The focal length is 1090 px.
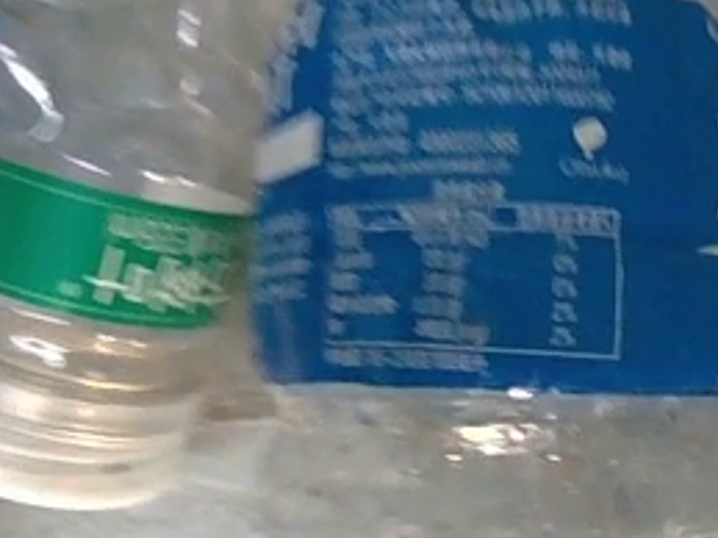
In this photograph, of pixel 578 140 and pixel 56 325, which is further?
pixel 56 325

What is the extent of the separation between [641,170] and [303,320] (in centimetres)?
4.1

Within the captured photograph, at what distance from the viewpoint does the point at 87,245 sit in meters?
0.159

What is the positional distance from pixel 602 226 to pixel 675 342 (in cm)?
1.5

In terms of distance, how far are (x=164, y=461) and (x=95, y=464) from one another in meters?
0.012

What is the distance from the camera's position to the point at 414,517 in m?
0.172

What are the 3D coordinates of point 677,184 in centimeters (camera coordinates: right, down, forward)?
(3.5, -0.9, 11.4)

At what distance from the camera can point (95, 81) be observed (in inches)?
6.06

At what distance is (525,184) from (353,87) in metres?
0.023

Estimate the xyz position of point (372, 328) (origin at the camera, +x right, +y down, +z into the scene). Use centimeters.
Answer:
(0.2, 0.6, 11.6)

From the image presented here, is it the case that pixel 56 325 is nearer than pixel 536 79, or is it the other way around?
pixel 536 79

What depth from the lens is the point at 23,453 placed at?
0.165m

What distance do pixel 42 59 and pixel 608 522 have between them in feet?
0.347

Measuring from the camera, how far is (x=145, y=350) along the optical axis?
16.7 centimetres

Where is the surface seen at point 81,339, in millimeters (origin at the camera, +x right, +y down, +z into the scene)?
(-39, 10, 163)

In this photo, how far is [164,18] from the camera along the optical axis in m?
0.151

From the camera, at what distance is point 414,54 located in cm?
11.6

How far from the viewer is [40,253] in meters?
0.161

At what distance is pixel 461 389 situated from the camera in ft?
0.369

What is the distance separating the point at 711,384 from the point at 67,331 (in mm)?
92

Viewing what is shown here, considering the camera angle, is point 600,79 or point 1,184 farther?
point 1,184
